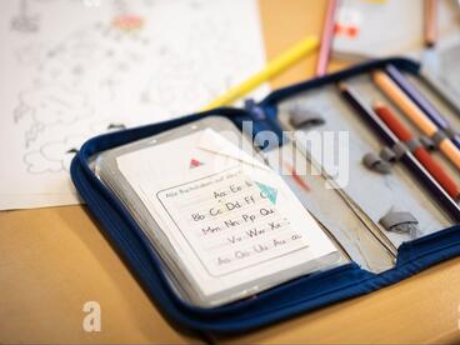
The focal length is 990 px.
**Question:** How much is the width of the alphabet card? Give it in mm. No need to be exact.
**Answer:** 92 mm.

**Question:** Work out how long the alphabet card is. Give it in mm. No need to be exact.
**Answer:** 151 mm.

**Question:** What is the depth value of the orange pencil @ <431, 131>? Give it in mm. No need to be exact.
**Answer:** 778 mm.

